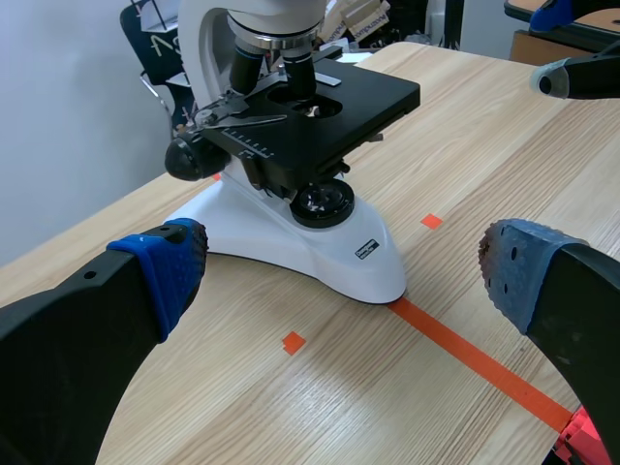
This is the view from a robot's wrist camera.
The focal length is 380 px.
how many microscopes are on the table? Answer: just one
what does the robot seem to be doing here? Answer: reaching toward a microscope
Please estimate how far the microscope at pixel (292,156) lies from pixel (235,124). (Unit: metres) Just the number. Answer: 0.069
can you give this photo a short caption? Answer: a white and black microscope stands on a wood-grain table between two gripper fingers.
